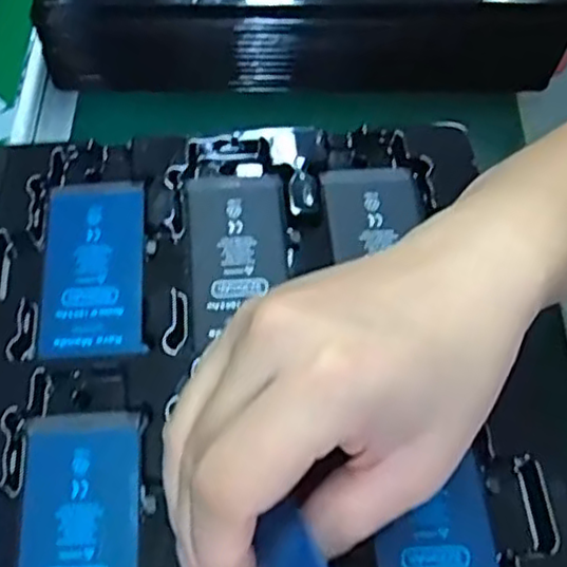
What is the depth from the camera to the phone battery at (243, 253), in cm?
31.3
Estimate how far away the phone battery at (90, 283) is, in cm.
31.1
